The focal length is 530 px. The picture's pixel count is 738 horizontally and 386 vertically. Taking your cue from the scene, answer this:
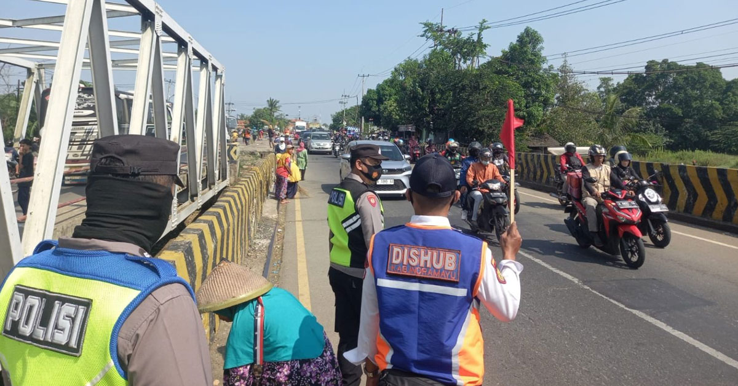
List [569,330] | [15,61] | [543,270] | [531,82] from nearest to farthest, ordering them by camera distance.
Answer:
[15,61], [569,330], [543,270], [531,82]

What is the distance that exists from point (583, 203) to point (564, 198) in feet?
13.7

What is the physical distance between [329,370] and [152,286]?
1.44 m

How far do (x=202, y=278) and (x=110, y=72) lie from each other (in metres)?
1.65

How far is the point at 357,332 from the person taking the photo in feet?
11.2

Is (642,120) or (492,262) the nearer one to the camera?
(492,262)

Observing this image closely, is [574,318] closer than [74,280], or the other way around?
[74,280]

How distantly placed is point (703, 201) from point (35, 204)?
11660 millimetres

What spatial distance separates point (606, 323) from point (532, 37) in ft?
102

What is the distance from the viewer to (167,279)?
4.46ft

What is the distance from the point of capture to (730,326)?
4.99 m

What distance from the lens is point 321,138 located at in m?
37.9

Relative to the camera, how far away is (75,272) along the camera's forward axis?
1.37 meters

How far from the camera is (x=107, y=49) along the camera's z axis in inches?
136

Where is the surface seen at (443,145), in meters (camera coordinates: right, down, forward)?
(4.29, -2.70, 30.67)

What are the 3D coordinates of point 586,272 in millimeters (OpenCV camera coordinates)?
(2809, 1029, 6895)

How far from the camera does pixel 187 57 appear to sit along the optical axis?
5906 mm

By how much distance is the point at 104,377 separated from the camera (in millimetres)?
1312

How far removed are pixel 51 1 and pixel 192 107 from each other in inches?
117

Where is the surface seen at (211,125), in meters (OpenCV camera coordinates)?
(-2.26, -0.97, 7.69)

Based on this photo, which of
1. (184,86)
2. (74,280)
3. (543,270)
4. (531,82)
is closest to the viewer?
(74,280)

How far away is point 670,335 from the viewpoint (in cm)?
477

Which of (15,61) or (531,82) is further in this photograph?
(531,82)
